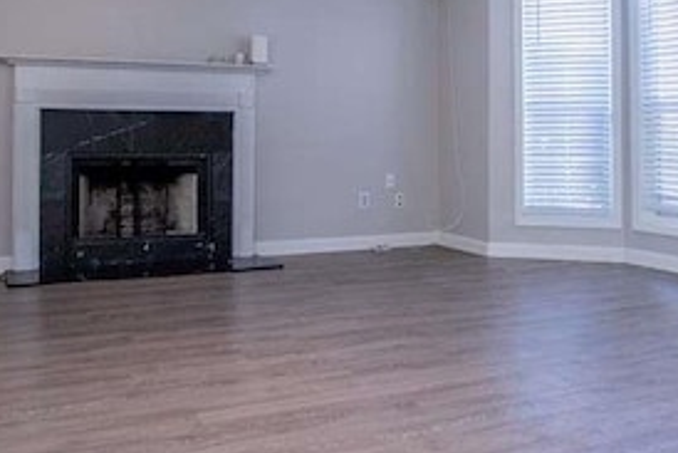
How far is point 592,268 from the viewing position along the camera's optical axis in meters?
5.29

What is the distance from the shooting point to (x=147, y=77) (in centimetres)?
508

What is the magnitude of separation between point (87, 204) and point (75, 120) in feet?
1.90

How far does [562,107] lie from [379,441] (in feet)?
12.4

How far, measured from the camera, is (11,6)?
4.76m

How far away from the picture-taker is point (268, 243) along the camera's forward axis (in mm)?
5724

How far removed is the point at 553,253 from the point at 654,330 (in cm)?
196

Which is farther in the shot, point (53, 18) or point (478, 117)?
point (478, 117)

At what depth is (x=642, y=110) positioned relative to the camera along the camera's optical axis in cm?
530

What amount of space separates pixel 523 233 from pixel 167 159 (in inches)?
105

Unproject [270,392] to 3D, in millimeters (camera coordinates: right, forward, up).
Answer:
(-254, 2875, -588)

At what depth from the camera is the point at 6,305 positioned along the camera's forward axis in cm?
412

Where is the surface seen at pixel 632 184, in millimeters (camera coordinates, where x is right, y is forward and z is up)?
(2046, 5436, 319)

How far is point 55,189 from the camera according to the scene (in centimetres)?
485

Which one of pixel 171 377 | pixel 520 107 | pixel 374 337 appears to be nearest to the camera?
pixel 171 377

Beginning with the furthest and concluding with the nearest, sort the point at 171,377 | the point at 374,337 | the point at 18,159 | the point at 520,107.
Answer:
1. the point at 520,107
2. the point at 18,159
3. the point at 374,337
4. the point at 171,377

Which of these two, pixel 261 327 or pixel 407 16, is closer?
pixel 261 327

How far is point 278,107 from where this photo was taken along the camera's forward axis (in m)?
5.63

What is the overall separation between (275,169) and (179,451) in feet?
11.5

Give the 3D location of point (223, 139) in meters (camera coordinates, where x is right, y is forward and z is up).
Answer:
(-0.82, 5.32, 0.63)

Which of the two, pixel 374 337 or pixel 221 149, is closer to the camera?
pixel 374 337

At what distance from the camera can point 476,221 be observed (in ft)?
19.5

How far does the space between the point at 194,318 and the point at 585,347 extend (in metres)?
1.87
